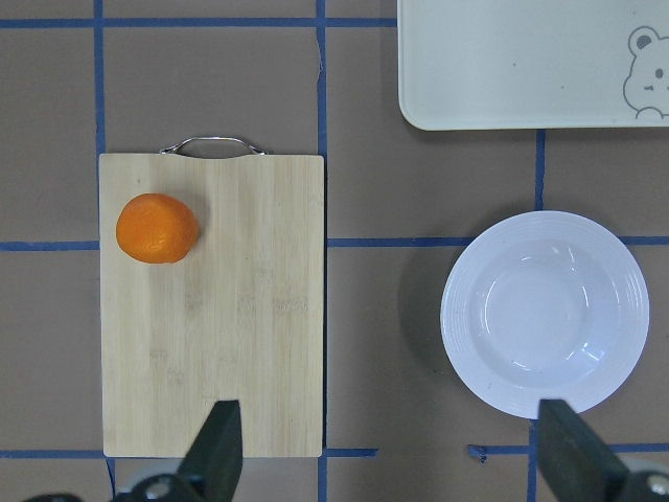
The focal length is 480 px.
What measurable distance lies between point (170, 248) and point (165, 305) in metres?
0.092

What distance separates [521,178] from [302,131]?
24.7 centimetres

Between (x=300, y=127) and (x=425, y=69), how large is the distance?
0.150 m

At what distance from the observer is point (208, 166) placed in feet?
1.718

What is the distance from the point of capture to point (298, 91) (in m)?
0.530

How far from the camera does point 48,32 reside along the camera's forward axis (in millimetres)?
525

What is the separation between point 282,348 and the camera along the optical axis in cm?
53.5

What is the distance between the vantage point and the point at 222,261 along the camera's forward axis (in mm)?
528

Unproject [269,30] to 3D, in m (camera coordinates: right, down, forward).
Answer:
(-0.074, -0.242, 0.527)

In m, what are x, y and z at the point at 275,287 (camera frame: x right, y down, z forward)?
(-0.068, 0.037, 0.530)

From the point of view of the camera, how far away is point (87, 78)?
0.528 metres

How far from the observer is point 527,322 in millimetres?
540

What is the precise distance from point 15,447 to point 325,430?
0.354 m

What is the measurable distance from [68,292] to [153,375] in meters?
0.133

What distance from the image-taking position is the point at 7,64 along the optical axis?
0.526 m

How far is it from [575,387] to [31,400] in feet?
1.982

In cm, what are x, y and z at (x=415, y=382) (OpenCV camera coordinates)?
(8.9, 14.6, 54.9)

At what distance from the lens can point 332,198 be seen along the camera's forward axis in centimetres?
53.6
